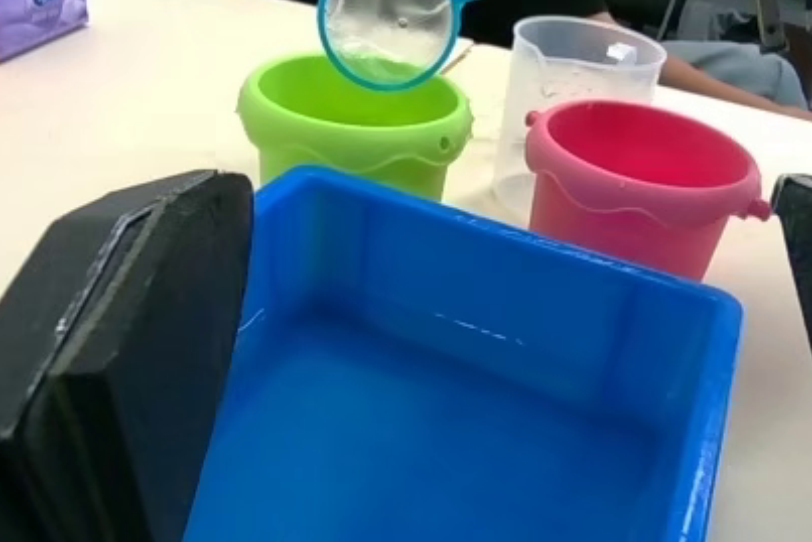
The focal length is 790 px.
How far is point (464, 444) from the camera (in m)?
0.315
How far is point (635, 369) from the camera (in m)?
0.322
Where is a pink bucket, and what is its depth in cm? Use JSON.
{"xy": [641, 184], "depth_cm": 34.5}
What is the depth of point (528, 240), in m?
0.318
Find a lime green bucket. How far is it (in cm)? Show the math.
Location: (319, 133)
Edge pixels: (240, 113), (470, 135)
Span in pixels = sqrt((470 - 240)^2 + (135 - 113)^2) = 231 px
Physical span ≈ 11.7 cm
Depth = focal length * physical span / span in pixels = 790 * 11.7 / 231 = 40.0 cm
